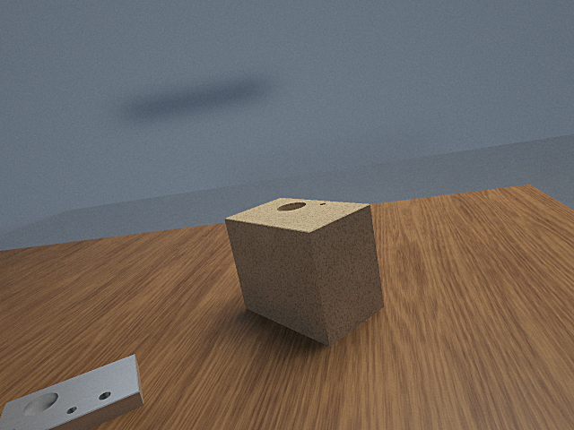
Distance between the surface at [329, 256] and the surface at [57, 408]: 16.9 cm
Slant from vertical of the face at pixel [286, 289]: 0 degrees
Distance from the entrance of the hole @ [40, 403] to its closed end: 0.7 cm
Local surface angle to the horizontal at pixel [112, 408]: 89 degrees
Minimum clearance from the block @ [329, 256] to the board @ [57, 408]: 8.5 cm
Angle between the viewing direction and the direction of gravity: 75 degrees
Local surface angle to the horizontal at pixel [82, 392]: 0 degrees
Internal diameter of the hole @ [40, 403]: 1.8 cm
